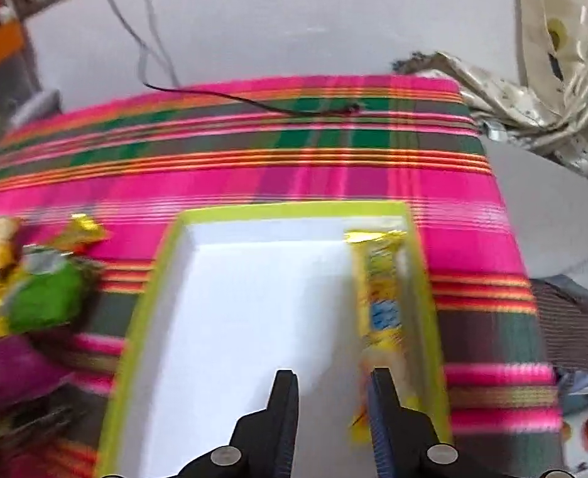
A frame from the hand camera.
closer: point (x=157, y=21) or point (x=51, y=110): point (x=157, y=21)
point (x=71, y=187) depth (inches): 15.0
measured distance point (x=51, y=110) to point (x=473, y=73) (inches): 36.2
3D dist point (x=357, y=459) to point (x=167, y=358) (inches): 4.8
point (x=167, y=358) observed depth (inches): 8.3
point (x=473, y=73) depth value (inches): 21.6
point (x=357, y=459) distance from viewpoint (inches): 6.3
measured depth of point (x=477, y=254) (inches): 9.5
